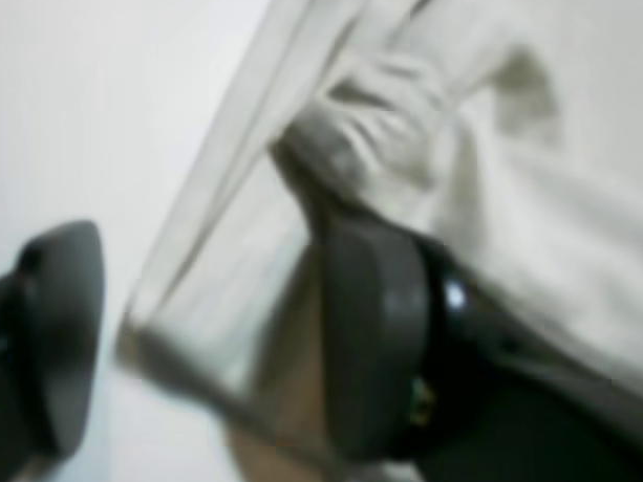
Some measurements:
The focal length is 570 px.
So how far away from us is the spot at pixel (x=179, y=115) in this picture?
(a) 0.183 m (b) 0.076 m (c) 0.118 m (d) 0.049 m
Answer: c
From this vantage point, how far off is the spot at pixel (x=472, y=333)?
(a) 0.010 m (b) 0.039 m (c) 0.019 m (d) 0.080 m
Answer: d
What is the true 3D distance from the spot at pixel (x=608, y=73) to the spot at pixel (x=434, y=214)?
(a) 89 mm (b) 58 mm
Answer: b
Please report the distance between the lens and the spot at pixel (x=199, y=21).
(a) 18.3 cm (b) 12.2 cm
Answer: b
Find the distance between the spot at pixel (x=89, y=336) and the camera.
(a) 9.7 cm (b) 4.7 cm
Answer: a
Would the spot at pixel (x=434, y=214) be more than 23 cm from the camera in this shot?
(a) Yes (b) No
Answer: b
